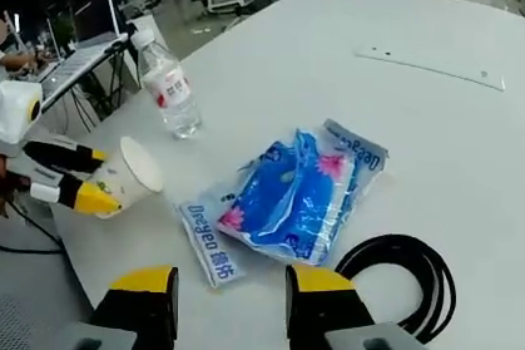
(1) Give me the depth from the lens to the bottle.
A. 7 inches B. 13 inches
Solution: B. 13 inches
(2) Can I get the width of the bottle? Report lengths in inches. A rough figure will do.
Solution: 2 inches
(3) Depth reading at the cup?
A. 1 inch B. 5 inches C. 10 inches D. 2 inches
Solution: C. 10 inches
